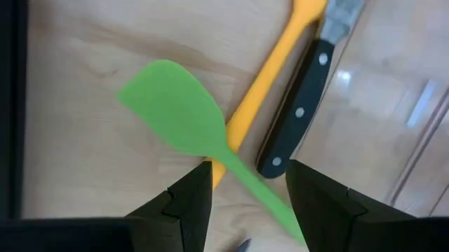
Input: With x increasing to the right across the image, is the x-coordinate of the green spatula located at <178, 120> greater than that of the black-handled knife located at <298, 111>?
Output: no
Input: To slide the black-handled knife located at <298, 111> until it touches the green spatula located at <178, 120>, which way, left or right, must the black-handled knife located at <298, 111> be pushed as seen in the image?
Output: left
